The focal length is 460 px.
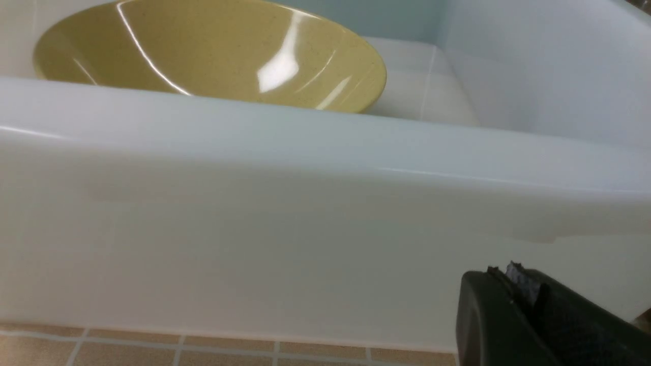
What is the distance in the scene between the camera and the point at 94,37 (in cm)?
32.7

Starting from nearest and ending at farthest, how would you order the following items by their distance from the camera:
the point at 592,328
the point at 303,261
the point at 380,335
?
1. the point at 592,328
2. the point at 303,261
3. the point at 380,335

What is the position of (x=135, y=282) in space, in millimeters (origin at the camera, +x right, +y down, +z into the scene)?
(-82, 40, 197)

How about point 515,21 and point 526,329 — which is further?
point 515,21

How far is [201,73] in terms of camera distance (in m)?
0.379

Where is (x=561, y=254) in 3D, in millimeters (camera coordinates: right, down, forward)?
(90, 25, 178)

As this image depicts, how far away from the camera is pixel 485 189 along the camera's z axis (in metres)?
0.150

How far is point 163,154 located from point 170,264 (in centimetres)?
6.5

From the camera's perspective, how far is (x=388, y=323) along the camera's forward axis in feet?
0.735

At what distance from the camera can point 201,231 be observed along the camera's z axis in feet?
0.557

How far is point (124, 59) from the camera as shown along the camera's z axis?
0.348 m

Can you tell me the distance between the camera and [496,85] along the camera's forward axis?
0.438m

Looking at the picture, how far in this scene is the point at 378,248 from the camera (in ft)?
0.582

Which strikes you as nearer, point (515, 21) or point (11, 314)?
point (11, 314)

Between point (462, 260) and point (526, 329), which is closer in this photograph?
point (526, 329)

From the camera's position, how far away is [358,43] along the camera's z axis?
358 mm

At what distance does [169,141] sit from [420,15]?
53.3cm

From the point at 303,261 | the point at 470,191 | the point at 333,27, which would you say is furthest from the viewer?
the point at 333,27

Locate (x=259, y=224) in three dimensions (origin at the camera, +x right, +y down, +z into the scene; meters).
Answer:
(-0.025, 0.013, 0.167)

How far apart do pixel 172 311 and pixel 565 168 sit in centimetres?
17.7

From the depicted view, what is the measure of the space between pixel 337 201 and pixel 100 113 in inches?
3.14

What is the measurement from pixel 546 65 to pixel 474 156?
0.823 ft

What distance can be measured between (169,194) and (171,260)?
0.042m
